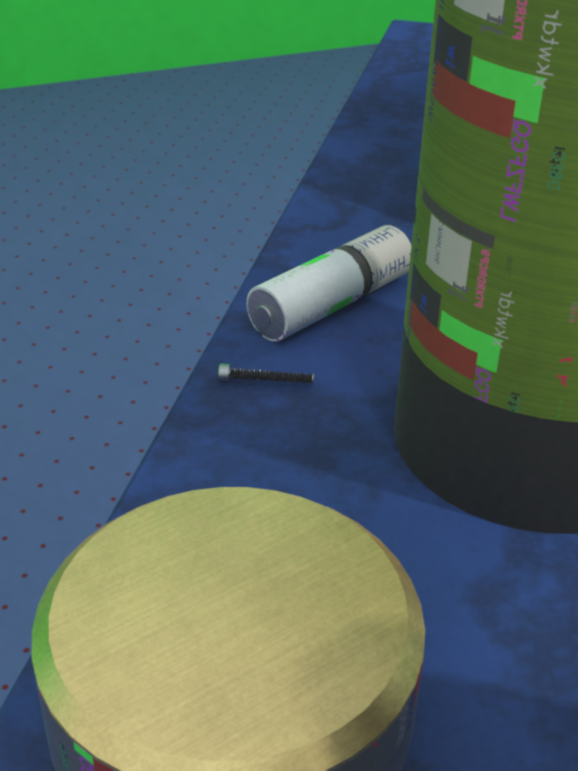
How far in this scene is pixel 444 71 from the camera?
24.9 centimetres

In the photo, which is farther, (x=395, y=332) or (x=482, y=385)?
(x=395, y=332)

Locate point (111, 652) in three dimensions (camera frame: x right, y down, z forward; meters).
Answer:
(-0.037, 0.055, 0.212)

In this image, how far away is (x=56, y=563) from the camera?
132.1cm

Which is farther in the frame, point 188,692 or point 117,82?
point 117,82

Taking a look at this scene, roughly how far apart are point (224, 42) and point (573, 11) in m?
2.825

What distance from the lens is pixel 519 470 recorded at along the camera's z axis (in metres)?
0.283

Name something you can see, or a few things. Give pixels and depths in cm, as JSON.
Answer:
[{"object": "can", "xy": [229, 641], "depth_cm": 21.5}]

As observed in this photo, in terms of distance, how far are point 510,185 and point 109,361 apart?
1492 mm

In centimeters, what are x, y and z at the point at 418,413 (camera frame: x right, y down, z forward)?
(3.8, 0.8, 30.1)

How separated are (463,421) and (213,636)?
10.3 centimetres

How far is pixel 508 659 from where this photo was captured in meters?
0.257

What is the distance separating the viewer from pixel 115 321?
179.3 centimetres

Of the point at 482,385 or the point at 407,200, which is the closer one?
the point at 482,385

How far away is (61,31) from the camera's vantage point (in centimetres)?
269.3

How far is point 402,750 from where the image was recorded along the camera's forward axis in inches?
8.68

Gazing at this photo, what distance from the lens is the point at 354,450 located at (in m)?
0.323
